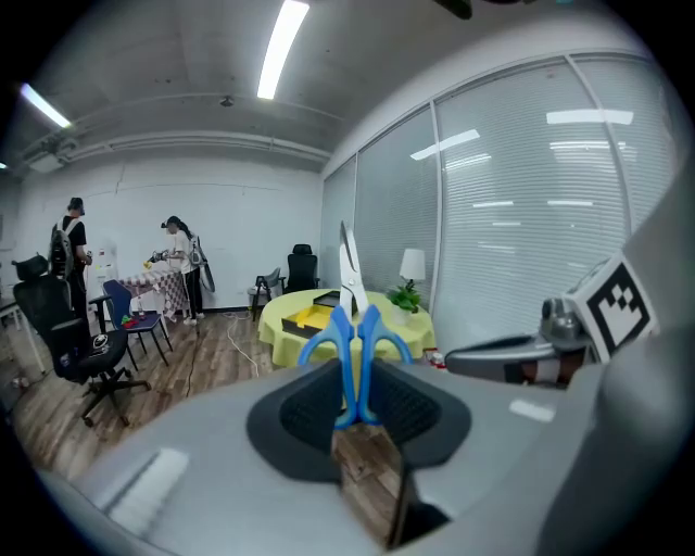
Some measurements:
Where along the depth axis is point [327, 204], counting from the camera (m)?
2.660 metres

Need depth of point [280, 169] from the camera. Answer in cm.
255.1 centimetres

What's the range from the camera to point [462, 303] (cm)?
91.2 centimetres

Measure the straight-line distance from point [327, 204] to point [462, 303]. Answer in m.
2.502 metres

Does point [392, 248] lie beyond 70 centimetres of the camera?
yes

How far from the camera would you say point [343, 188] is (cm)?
214.9 centimetres

